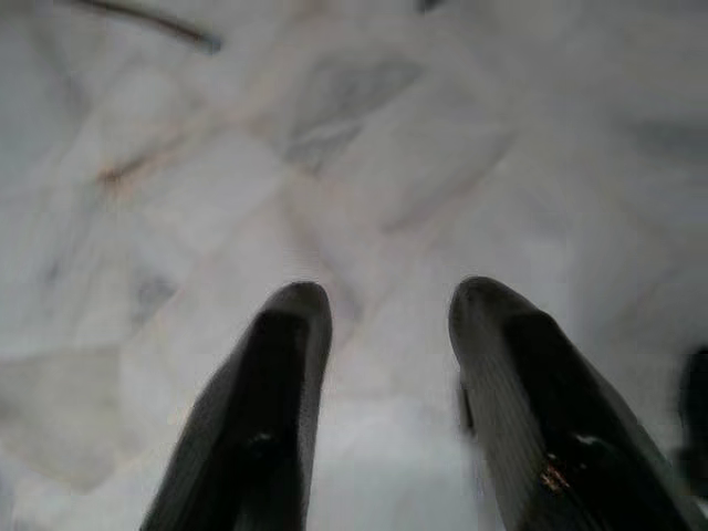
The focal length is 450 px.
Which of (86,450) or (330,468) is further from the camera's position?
(86,450)

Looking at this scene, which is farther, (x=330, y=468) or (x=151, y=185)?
(x=151, y=185)

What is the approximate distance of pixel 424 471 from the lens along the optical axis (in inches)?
26.94

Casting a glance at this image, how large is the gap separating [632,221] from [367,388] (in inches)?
23.22

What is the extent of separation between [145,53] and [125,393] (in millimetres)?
667

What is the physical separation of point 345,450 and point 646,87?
857 millimetres

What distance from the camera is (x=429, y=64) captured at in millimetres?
824

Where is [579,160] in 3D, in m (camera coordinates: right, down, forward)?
(0.415, -0.195, 0.845)

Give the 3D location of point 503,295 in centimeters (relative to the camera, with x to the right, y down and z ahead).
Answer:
(2.8, 0.6, 8.5)

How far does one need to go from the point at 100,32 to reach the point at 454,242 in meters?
0.841

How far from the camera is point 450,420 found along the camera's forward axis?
2.244 feet

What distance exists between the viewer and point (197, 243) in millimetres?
838

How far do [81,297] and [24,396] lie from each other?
23.4 cm

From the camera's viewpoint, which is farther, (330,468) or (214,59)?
(214,59)

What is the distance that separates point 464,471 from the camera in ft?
2.207

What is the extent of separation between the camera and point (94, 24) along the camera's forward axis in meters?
0.934

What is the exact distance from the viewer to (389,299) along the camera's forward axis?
29.16 inches

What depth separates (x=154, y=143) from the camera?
2.873 feet

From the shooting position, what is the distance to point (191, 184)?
2.792 ft

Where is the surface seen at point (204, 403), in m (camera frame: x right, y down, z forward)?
(-0.023, 0.021, 0.067)

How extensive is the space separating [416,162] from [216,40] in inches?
18.05
